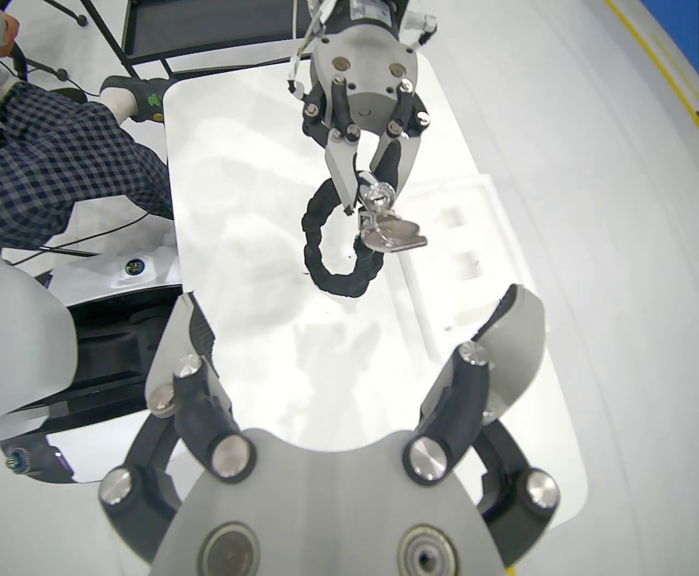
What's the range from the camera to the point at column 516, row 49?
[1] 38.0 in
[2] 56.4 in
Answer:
2
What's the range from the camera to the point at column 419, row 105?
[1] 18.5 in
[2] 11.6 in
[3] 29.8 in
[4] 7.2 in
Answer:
4
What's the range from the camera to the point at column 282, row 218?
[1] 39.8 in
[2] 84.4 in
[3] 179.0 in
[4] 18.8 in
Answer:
4
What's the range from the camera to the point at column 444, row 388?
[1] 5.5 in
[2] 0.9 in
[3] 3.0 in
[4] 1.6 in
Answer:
3
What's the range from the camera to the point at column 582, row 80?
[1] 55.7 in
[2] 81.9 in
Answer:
1
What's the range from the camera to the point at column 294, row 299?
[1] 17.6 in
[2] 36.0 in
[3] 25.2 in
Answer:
1
